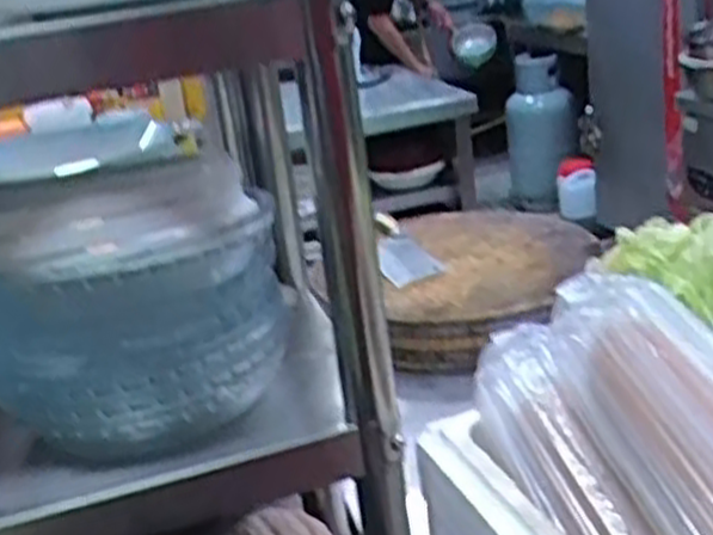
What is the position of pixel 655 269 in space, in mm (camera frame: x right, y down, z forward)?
(210, 1, 660)

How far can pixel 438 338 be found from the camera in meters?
1.373

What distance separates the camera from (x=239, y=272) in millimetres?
636

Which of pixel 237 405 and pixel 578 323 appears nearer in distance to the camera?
pixel 578 323

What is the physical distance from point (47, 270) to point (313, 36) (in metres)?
0.213

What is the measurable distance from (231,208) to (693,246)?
324mm

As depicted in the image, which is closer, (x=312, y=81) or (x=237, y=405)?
(x=312, y=81)

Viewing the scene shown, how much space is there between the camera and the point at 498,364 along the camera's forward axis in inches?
26.04

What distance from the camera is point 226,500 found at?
71.5cm

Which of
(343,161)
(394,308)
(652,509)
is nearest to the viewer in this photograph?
(652,509)

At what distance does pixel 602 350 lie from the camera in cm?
55.6

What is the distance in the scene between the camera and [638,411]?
53.4 centimetres

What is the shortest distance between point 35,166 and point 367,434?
1.794 ft

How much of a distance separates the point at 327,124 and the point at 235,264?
0.117m

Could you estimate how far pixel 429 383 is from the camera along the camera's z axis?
1352 mm

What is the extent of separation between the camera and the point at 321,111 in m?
0.576

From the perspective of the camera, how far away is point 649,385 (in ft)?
1.744

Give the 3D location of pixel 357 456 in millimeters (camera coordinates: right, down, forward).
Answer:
(1, 133, 663)

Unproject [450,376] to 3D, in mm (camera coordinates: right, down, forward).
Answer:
(136, 158, 1357)

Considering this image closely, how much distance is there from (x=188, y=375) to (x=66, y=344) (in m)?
0.081

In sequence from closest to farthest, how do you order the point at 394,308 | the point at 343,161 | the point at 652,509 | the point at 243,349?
the point at 652,509 → the point at 343,161 → the point at 243,349 → the point at 394,308

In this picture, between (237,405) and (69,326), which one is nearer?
(69,326)

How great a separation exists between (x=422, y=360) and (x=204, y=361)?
0.783m
